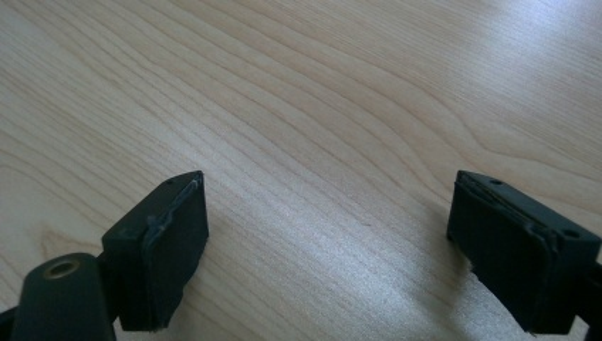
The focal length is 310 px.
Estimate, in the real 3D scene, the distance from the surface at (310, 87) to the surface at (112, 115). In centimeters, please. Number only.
8.4
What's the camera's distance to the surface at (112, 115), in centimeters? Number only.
12.8
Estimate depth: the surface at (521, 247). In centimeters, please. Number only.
6.3
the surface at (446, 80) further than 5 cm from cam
Yep
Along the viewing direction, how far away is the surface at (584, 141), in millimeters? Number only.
119
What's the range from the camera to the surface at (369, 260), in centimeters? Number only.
9.9
